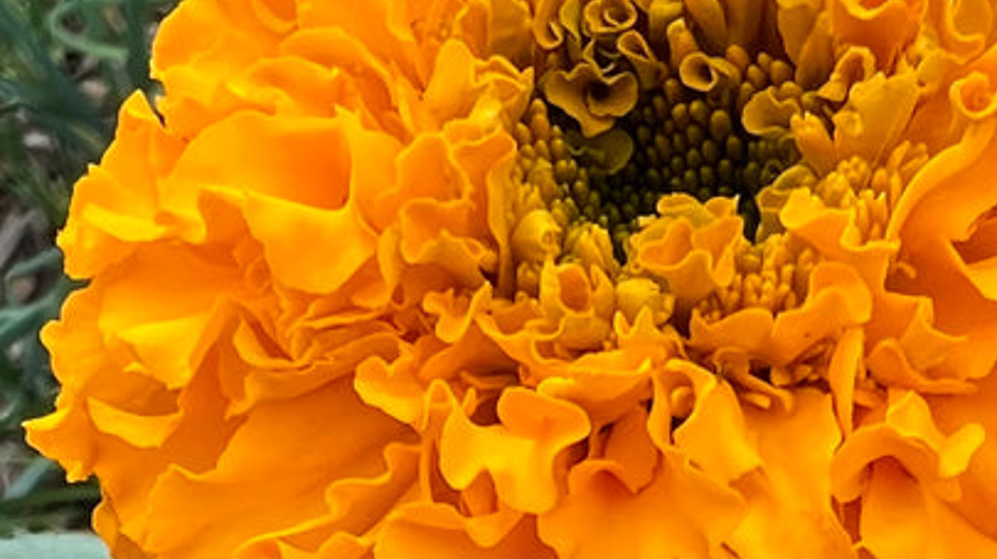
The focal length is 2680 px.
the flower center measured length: 0.8 inches
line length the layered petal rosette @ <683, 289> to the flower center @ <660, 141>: 1.0 inches
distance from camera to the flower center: 7.7 inches
